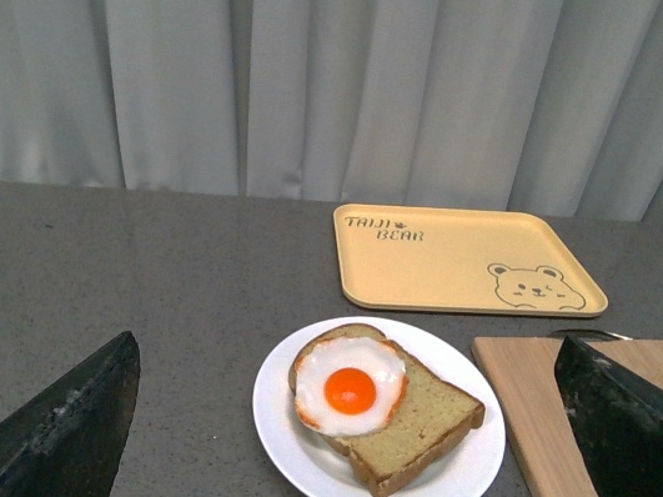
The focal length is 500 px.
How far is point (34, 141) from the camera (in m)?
0.742
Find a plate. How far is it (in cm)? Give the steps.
Pixel: (455, 482)
Edges: (264, 363), (494, 478)
Apparent span = sqrt((494 - 264)^2 + (478 - 363)^2) = 257 px
Physical span ≈ 19.8 cm
Depth = focal length * physical span / apparent span = 500 * 19.8 / 257 = 38.5 cm
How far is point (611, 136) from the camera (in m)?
0.721
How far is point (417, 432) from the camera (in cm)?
37.1
